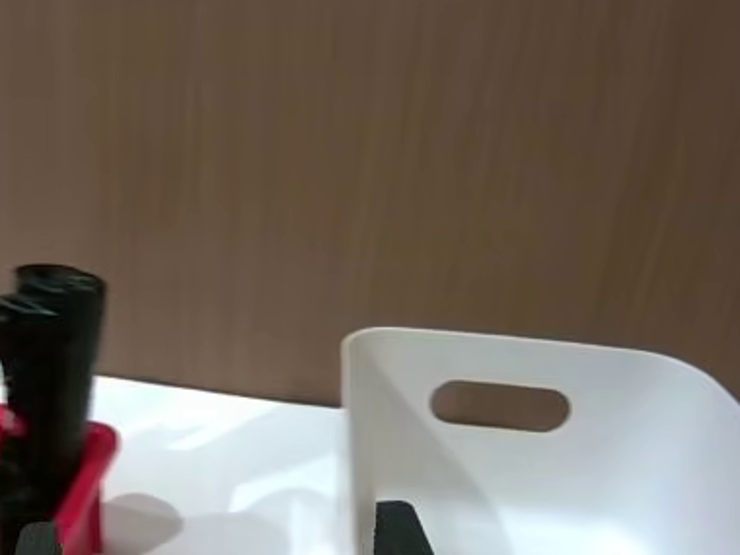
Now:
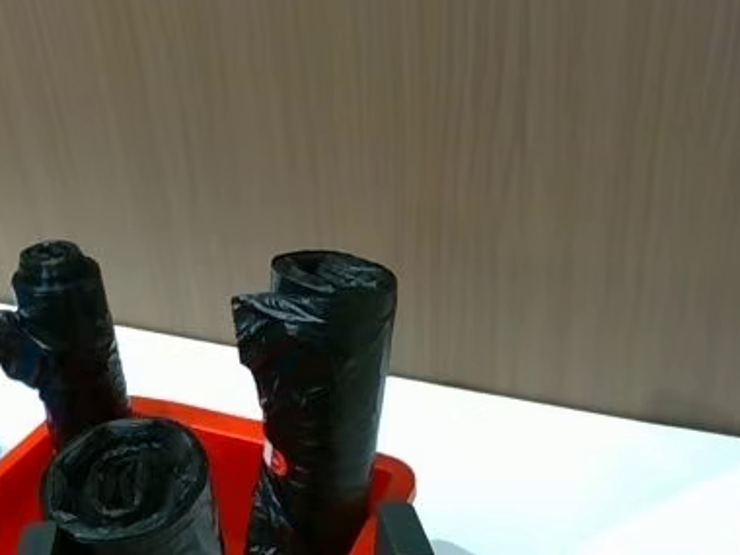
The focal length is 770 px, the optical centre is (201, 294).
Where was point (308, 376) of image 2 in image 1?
[42, 356]
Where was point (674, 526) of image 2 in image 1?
[297, 469]
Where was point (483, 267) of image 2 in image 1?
[171, 285]
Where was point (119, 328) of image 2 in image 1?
out of view
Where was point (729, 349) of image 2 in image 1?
[334, 345]
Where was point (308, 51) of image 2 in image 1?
[36, 104]
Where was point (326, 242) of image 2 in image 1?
[46, 262]
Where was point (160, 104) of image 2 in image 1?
out of view
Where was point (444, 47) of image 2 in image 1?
[143, 114]
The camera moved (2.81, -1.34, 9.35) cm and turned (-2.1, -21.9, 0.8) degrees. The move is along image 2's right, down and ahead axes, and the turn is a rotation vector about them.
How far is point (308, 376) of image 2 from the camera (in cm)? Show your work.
In image 1: (42, 356)
Lens distortion: small
Corrected for the turn = (42, 356) rotated by (2.1, 21.9, -0.8) degrees = (341, 327)
Parallax in y = 327 - 376 = -49 px
Pixels from centre = 327 - 294 = 33 px
Depth = (focal length × move down - pixels from centre × move ahead) / parallax = (770 × (-1.34) - 33 × 9.35) / (-49) = (-1031.8 - 308.55) / (-49) = -1340.35 / (-49) = 27.4 cm
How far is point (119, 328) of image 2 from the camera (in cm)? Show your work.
In image 1: out of view, so can't triangulate
Estimated depth ≈ 61.7 cm
